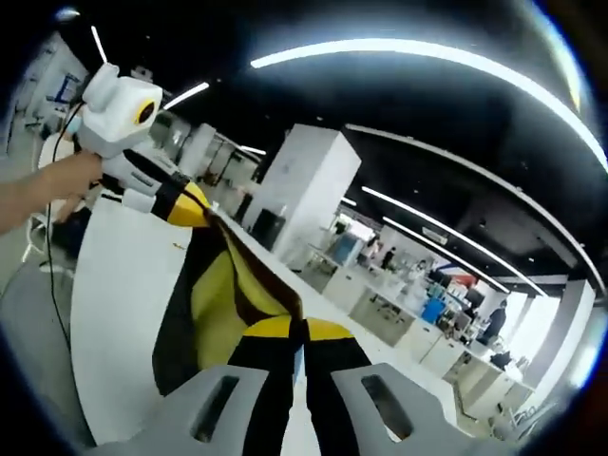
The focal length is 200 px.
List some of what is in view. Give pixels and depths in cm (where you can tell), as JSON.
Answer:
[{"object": "white table", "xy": [114, 313]}, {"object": "garment", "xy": [214, 304]}, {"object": "white pillar", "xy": [309, 185], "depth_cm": 301.3}, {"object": "person", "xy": [494, 323]}]

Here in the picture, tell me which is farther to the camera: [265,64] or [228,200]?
[228,200]

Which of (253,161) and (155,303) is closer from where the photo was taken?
(155,303)

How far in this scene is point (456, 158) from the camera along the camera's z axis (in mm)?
1864

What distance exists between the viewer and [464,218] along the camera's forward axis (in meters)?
3.214

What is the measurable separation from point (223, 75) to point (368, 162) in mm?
3380

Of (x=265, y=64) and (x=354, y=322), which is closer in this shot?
(x=354, y=322)

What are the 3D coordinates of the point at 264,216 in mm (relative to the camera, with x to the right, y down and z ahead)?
(-521, -196, 2976)

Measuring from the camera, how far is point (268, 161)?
145.71 inches

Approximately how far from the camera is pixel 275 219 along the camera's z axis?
2.913 metres

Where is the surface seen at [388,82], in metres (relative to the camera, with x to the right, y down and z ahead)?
(1.005, -1.672, 1.671)

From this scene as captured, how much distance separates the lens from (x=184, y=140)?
6.462m

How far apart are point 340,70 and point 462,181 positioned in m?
2.395

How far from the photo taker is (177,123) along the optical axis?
5.894 meters

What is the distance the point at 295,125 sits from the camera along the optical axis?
344.7 cm

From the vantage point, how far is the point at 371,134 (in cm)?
273.5

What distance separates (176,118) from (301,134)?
5912 mm

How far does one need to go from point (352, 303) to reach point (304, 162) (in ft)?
7.386
